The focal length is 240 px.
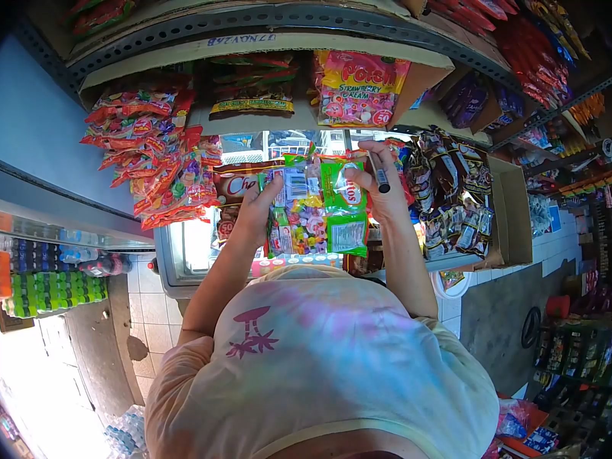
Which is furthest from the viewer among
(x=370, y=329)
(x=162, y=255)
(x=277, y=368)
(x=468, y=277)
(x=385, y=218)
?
(x=468, y=277)

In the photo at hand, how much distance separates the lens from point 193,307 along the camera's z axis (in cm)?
33.7

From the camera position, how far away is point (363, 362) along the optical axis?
20.4 centimetres

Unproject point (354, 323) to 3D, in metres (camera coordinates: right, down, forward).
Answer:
(0.053, 0.102, 0.239)

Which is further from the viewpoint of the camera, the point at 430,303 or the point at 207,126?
the point at 207,126

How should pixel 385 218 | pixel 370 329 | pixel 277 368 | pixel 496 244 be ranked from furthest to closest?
pixel 496 244 > pixel 385 218 > pixel 370 329 > pixel 277 368

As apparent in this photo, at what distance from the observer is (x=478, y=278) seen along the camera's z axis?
1.46 meters

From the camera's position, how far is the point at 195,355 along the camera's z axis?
0.749 feet

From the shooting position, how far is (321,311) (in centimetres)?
25.0

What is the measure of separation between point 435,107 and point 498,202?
703mm

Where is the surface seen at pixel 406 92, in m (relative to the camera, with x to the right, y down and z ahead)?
(0.192, -0.267, 0.370)

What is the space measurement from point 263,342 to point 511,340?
252.5 cm

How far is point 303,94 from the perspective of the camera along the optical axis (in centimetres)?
44.5

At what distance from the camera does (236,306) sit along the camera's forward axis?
26.8cm

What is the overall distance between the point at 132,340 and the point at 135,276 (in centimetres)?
43.6

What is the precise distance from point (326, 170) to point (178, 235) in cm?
42.0

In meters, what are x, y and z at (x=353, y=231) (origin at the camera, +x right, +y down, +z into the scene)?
(0.075, 0.003, 0.366)

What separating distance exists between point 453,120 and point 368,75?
1.042ft

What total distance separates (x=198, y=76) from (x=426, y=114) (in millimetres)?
543

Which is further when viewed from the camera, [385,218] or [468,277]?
[468,277]

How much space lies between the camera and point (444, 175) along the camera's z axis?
40.9 cm

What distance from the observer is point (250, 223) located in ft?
1.12

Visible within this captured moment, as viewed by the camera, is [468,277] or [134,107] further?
[468,277]
